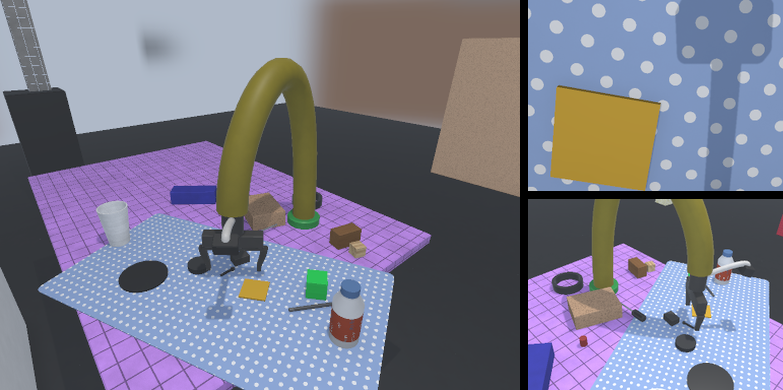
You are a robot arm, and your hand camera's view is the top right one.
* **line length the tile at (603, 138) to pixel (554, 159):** 31 mm
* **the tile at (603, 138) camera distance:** 166 mm
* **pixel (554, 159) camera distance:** 172 mm
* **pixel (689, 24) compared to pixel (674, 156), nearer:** Pixel (689, 24)
